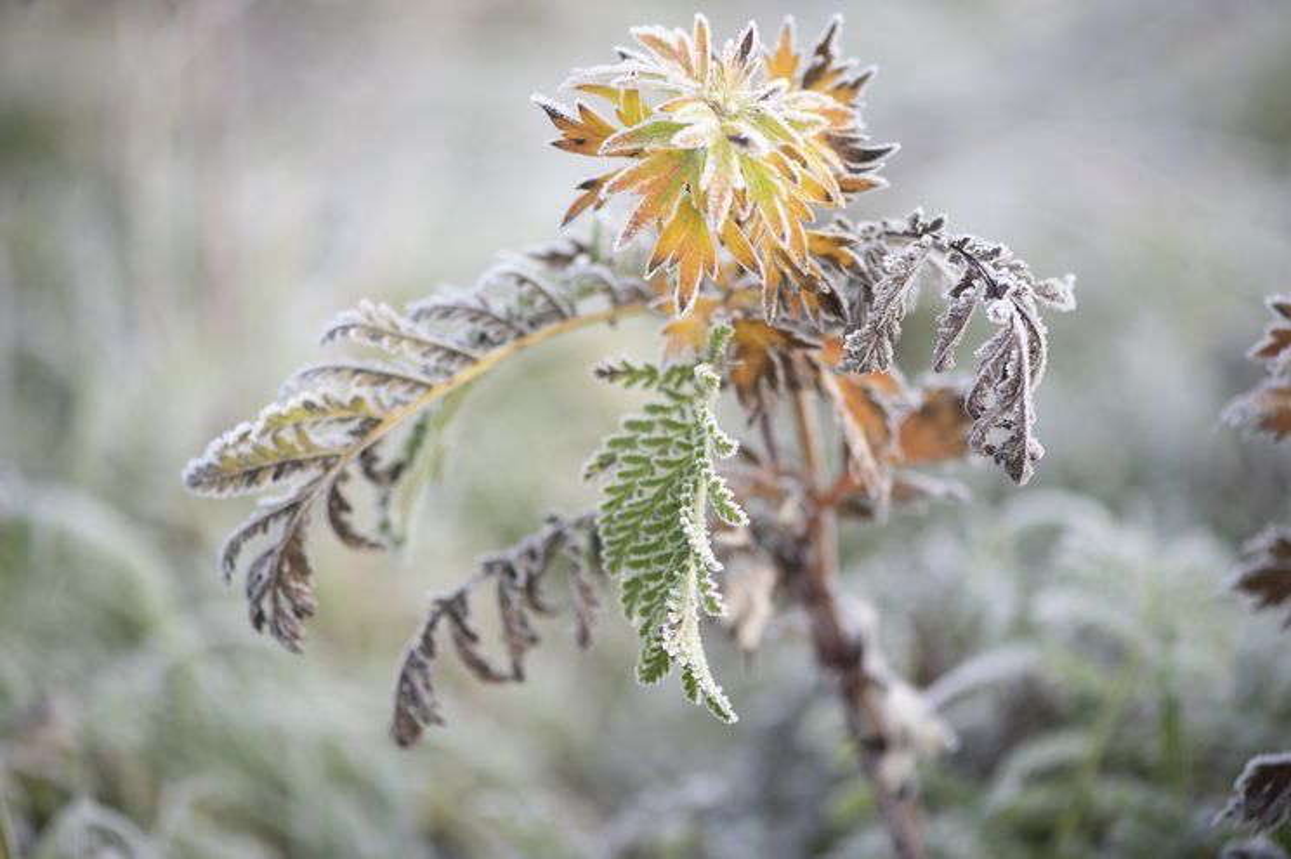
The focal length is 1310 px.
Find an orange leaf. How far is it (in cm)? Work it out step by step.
Location: (686, 252)
Opposite edges: (684, 198), (686, 309)
Apparent size = sqrt((686 - 684)^2 + (309 - 198)^2) = 111 px
Actual size ≈ 2.1 cm
Depth = focal length * actual size / apparent size = 1310 * 2.1 / 111 = 24.8 cm
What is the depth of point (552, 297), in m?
0.290
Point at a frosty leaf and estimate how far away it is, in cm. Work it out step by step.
Location: (382, 408)
Opposite edges: (222, 550), (576, 245)
Apparent size = sqrt((576 - 222)^2 + (550 - 245)^2) = 467 px
Actual size ≈ 10.2 cm
Depth = focal length * actual size / apparent size = 1310 * 10.2 / 467 = 28.6 cm
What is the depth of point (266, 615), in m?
0.284
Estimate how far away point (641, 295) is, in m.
0.293
